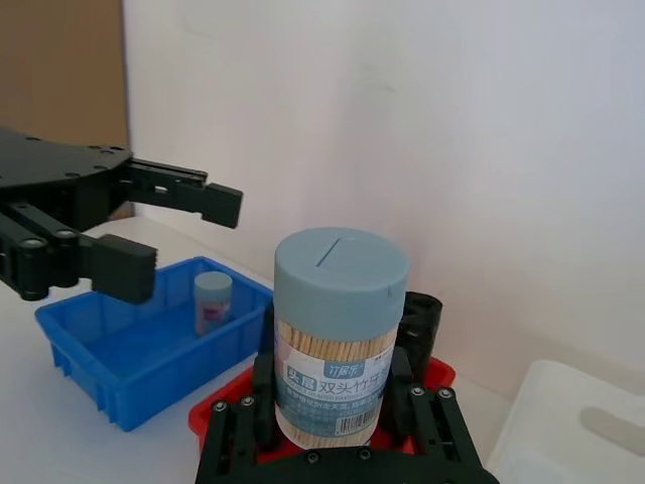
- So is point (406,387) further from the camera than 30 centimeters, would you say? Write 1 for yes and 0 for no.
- 0
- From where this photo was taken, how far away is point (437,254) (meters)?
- About 0.525 meters.
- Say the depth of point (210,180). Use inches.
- About 29.3 inches.
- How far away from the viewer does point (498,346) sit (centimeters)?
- About 50.9 centimeters.
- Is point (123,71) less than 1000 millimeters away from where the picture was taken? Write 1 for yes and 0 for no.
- 1
